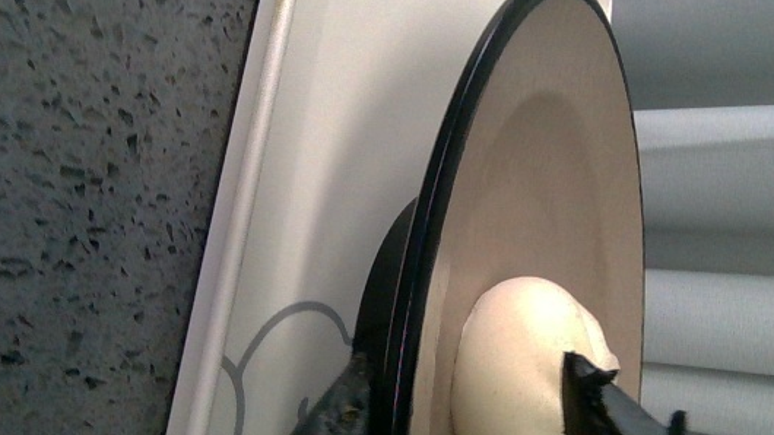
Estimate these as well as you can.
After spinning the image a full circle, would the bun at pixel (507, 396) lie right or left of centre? right
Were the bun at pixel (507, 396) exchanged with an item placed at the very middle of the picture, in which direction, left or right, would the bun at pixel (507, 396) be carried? left
